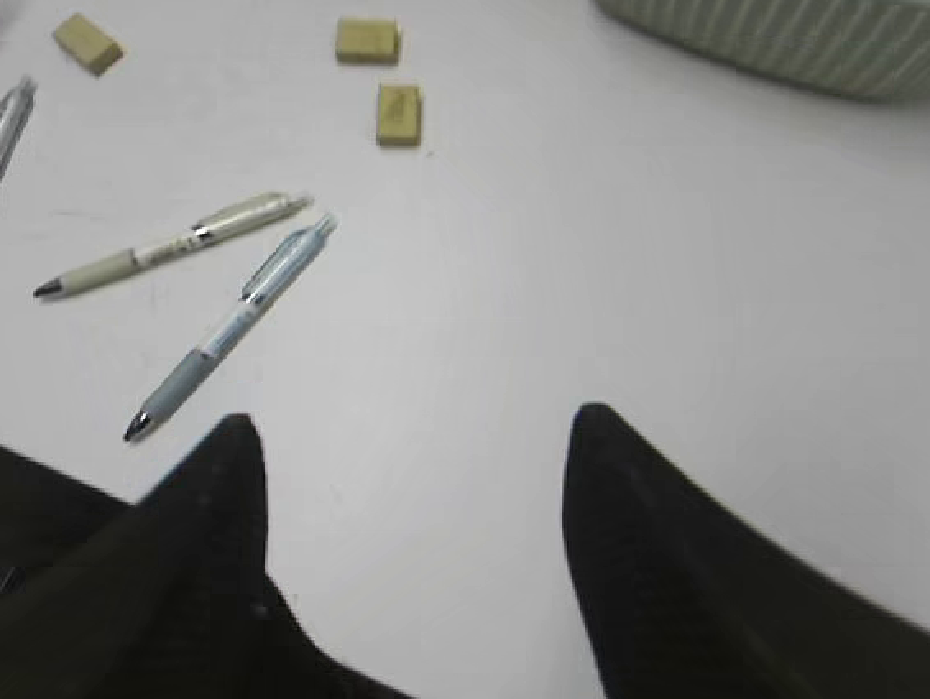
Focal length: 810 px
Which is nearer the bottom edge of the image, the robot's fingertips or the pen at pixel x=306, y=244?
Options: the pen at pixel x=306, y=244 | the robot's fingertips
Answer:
the robot's fingertips
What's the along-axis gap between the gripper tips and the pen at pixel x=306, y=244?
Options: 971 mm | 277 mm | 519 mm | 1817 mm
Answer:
277 mm
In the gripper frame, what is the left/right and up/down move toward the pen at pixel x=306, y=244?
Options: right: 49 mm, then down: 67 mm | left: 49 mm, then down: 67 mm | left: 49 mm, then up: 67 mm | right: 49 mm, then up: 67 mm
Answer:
left: 49 mm, then down: 67 mm
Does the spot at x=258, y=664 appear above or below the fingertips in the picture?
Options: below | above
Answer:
below
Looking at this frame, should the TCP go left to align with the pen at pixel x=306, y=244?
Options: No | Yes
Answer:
Yes
